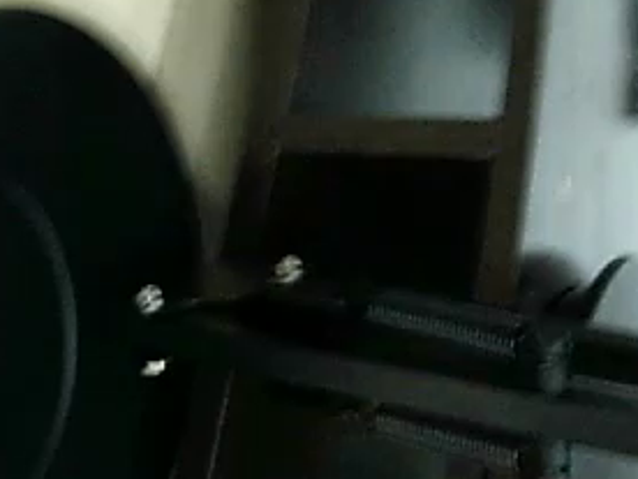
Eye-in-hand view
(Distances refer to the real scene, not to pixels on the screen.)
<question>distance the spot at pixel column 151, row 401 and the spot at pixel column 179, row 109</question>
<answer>It's about 9.4 cm.</answer>
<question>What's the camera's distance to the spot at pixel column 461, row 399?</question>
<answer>The spot at pixel column 461, row 399 sits about 29.4 cm away.</answer>
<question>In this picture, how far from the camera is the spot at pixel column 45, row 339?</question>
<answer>I'd estimate 33.8 cm.</answer>
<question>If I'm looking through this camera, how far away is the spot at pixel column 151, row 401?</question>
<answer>Its depth is about 35.5 cm.</answer>
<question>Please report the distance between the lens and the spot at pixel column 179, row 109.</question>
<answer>About 40.4 cm from the camera.</answer>
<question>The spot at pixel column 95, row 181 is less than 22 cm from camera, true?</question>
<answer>no</answer>
